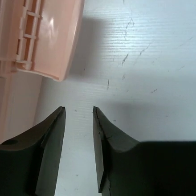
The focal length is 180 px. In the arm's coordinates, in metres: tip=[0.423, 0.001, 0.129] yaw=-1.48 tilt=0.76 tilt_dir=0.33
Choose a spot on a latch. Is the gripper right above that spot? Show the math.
Latch: pixel (50, 31)
Spot straight below the gripper: (99, 91)
Gap right in the picture: about -0.034 m
Gap up in the picture: about 0.070 m
Picture right, in the arm's axes = (cos(yaw), sin(yaw)) = (cos(-1.48), sin(-1.48)) = (0.091, -0.996)
Picture up, in the arm's axes = (-sin(yaw), cos(yaw)) = (0.996, 0.091)
Move = gap right * picture right + gap up * picture up = -0.034 * (0.091, -0.996) + 0.070 * (0.996, 0.091) = (0.067, 0.040) m
Goal = tip + move = (0.423, 0.001) + (0.067, 0.040) = (0.490, 0.041) m
Distance to move = sqrt(0.067^2 + 0.040^2) = 0.078 m
Lined up (within 0.02 m)? 0.078 >= 0.02, so no
